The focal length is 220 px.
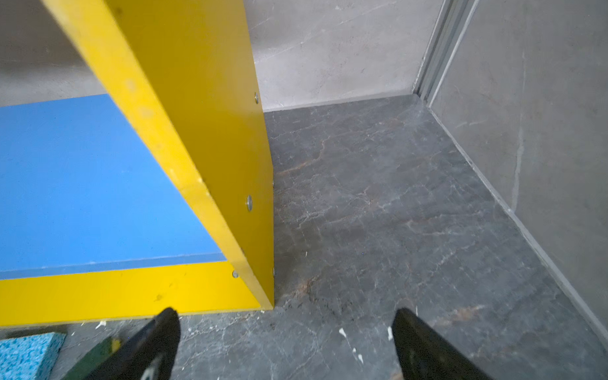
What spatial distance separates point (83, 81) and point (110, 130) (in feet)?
1.117

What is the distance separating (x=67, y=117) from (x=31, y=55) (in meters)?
0.304

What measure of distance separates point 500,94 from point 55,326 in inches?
25.83

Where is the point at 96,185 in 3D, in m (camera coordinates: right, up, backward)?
(-0.163, 0.003, -0.160)

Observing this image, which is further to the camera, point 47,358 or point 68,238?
point 47,358

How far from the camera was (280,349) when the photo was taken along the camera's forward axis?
0.718ft

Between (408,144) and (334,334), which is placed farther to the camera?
(408,144)

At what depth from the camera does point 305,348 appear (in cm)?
22.0

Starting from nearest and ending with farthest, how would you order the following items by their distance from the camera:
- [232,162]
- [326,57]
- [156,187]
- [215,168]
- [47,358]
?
[215,168] < [232,162] < [156,187] < [47,358] < [326,57]

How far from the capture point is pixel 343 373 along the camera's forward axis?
20.9cm

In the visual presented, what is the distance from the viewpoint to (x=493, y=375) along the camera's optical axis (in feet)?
0.690

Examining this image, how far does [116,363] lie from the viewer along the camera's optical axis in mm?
60

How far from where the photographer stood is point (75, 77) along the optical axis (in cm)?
38.7

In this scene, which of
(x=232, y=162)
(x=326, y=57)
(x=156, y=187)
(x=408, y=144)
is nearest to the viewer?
(x=232, y=162)

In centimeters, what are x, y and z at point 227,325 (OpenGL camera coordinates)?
(-8.4, -13.7, -23.1)

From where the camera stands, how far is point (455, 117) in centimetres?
44.5

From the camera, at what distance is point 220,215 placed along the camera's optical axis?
0.319ft

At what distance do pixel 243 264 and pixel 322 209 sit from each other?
0.187m

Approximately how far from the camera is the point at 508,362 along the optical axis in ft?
0.707

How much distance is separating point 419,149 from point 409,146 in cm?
1.6

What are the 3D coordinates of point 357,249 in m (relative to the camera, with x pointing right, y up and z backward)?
(0.064, -0.069, -0.280)

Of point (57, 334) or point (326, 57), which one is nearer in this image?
point (57, 334)

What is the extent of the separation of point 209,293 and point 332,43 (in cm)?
43.2
